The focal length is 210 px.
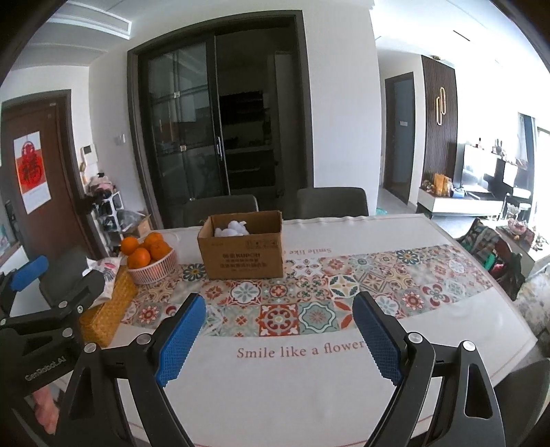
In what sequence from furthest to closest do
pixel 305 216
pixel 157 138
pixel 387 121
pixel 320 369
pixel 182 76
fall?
pixel 387 121
pixel 157 138
pixel 182 76
pixel 305 216
pixel 320 369

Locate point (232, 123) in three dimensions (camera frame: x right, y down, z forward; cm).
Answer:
(-76.9, -192.8, 317.6)

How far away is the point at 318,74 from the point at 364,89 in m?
0.381

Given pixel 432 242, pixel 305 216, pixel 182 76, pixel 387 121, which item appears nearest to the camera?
pixel 432 242

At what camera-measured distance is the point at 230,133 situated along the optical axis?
324.1 centimetres

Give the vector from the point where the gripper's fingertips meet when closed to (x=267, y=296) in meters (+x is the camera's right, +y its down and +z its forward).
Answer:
(-0.029, 0.121, 0.417)

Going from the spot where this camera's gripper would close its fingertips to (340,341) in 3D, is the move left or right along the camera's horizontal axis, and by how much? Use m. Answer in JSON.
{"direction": "right", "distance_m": 0.133}

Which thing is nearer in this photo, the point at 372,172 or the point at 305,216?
the point at 305,216

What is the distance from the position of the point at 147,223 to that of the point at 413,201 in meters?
3.389

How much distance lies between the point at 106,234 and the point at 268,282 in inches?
79.38

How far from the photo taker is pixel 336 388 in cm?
31.2

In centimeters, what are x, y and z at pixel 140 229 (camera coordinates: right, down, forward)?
(-127.6, -6.8, 166.1)

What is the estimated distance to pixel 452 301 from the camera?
0.431 metres

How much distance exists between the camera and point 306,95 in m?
1.320

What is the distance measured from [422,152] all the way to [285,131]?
77.31 inches

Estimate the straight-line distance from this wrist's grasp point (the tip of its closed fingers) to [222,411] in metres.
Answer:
0.334

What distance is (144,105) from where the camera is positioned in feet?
4.391

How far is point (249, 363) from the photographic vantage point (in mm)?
374

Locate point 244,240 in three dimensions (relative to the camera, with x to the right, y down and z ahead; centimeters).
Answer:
(-8.7, 1.0, 53.9)

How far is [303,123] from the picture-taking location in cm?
151.5

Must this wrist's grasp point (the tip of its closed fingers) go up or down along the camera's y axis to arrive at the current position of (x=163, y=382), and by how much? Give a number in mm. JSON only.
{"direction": "down", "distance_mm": 21}

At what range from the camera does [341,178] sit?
164.3 cm

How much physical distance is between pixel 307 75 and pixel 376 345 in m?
1.707

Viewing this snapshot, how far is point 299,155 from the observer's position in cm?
177.2

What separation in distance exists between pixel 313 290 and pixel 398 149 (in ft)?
11.702

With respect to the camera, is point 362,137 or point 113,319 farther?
point 362,137

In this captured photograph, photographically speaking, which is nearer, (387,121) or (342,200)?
(342,200)
